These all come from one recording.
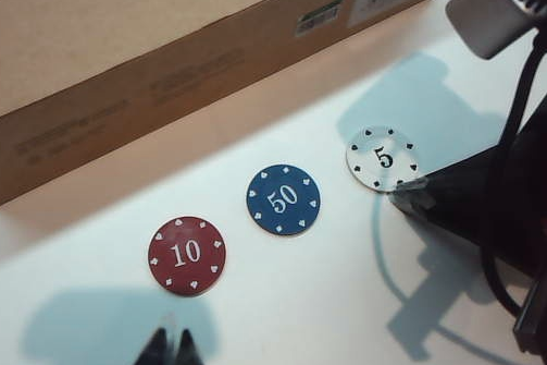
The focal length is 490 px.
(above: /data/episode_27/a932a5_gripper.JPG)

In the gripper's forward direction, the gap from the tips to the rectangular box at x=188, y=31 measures 155 mm.
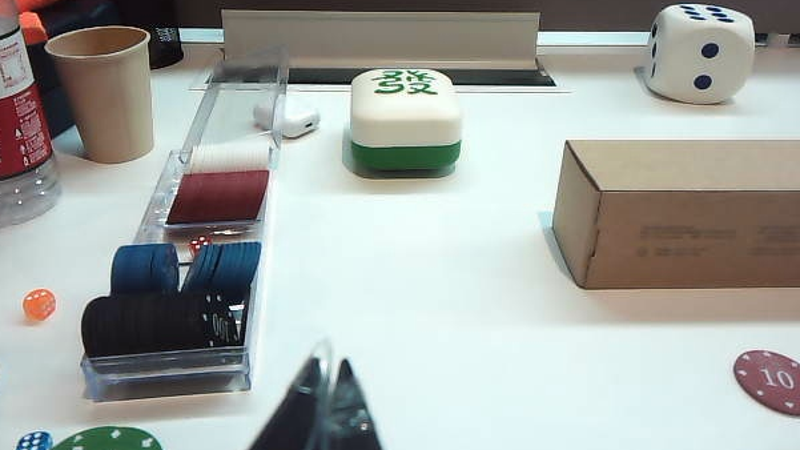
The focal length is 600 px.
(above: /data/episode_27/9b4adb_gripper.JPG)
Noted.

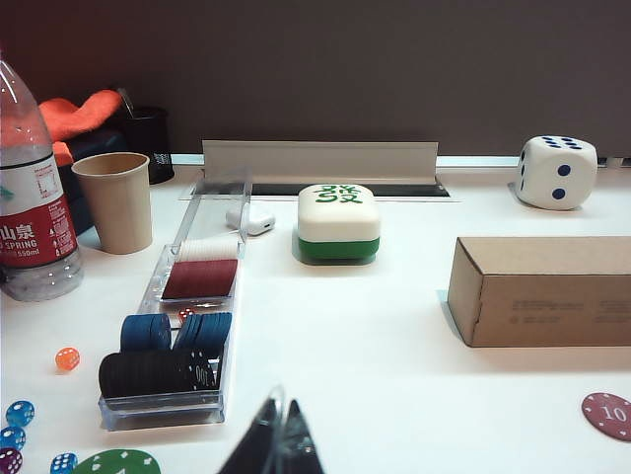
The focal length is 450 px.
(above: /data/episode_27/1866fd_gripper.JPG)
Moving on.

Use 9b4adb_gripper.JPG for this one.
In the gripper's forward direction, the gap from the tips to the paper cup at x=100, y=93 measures 347 mm.
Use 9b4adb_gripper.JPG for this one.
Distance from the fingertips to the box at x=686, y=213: 301 mm.
